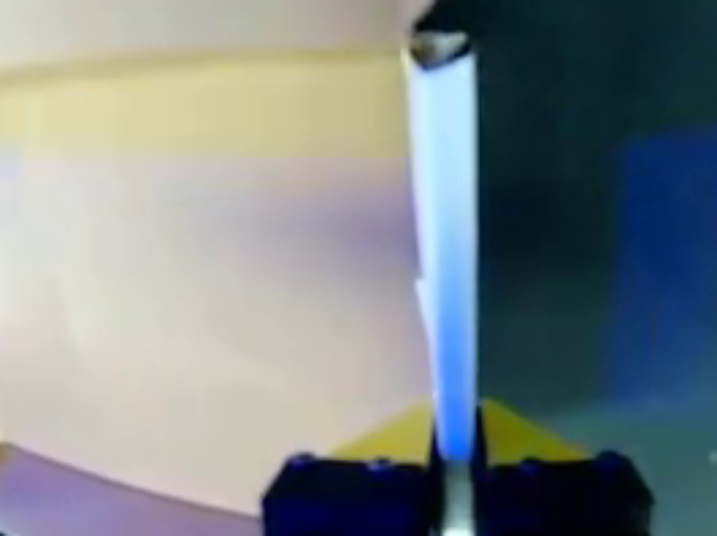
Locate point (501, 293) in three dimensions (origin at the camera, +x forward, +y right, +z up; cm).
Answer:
(11.1, 2.9, -0.5)

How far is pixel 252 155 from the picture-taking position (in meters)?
0.108

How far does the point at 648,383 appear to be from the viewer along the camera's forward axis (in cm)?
11.1

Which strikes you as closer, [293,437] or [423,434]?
[423,434]

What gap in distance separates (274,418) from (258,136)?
72 mm

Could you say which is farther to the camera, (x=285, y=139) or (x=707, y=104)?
(x=285, y=139)

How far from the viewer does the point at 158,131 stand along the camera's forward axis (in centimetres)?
11.1

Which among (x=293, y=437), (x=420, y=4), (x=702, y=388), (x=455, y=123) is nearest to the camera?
(x=455, y=123)

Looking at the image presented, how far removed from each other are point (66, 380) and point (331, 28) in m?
0.140

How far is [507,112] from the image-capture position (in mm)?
95

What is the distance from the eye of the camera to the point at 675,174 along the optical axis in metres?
0.091

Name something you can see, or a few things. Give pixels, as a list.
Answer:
- upright white-edged side wall [439,220]

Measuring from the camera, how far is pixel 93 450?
17.8 cm

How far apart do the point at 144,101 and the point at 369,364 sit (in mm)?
73

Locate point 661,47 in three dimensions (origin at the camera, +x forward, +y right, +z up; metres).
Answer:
(0.082, 0.052, 0.037)

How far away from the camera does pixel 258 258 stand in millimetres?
119

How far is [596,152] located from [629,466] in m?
0.055

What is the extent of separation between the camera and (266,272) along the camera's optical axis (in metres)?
0.120
